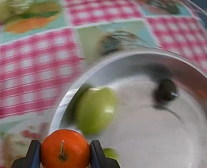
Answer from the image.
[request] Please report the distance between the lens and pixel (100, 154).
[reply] 101 millimeters.
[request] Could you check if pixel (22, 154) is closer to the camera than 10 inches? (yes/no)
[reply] Yes.
